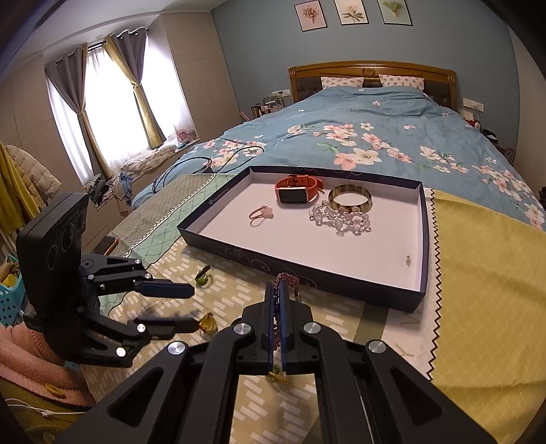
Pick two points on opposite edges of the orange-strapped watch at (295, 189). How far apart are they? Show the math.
Real span ≈ 6.4 cm
Endpoints: (275, 189), (319, 189)
Span in pixels = 319 - 275 = 44 px
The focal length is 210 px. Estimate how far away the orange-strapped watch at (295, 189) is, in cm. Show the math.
Distance from the camera = focal length * real span / span in pixels = 210 * 6.4 / 44 = 30.5 cm
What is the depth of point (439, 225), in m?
0.20
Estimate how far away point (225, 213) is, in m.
0.33
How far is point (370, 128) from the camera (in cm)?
73.0
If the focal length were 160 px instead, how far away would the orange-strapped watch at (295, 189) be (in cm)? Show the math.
Distance from the camera = focal length * real span / span in pixels = 160 * 6.4 / 44 = 23.3 cm
